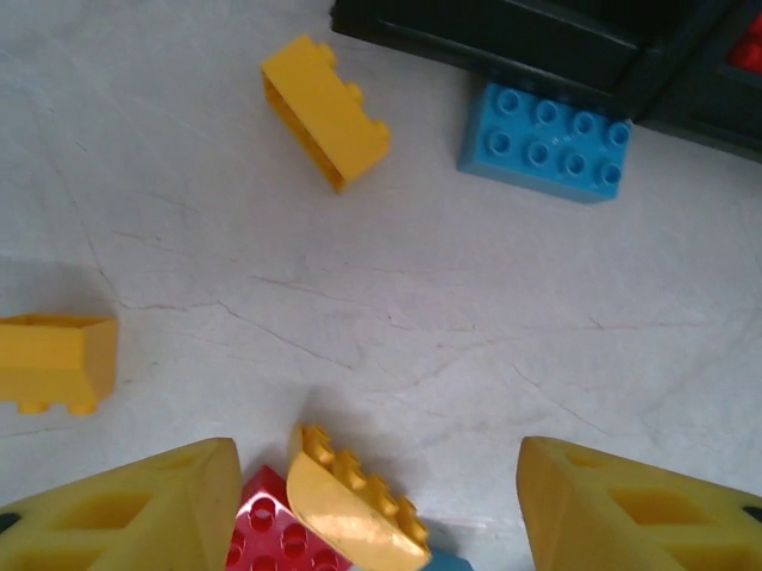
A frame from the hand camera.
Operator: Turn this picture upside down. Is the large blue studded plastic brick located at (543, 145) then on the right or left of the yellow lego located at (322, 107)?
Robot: left
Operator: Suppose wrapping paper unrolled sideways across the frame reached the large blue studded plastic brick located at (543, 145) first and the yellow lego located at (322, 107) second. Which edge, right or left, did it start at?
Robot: right
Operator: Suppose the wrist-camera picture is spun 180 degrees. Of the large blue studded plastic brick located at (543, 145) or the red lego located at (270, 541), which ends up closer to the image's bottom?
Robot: the large blue studded plastic brick
